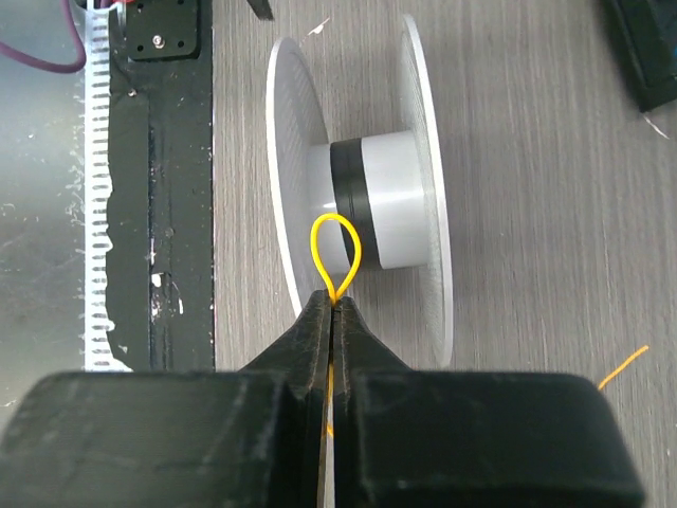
> camera to pixel (105, 333) distance pls
Roughly is fine.
38 centimetres or so.
> Distance, pixel (80, 55) to pixel (80, 492)? Roughly is fine.
Around 48 centimetres.
> Give me the depth of pixel (80, 55). Roughly is fine.
Depth: 40 centimetres.
> Check which of pixel (44, 329) and pixel (80, 492) is farther from the camera.
Looks like pixel (44, 329).
